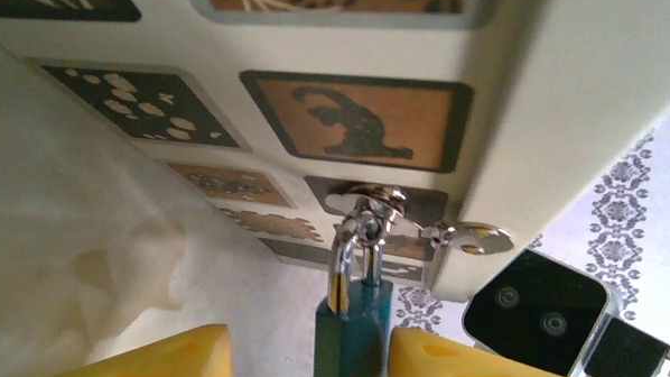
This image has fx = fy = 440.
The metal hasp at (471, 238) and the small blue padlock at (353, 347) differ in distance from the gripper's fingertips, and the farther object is the metal hasp.
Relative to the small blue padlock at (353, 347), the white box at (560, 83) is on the right in the image.
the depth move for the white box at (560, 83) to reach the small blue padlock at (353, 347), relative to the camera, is farther
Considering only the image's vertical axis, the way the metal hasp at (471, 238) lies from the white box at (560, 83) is down.
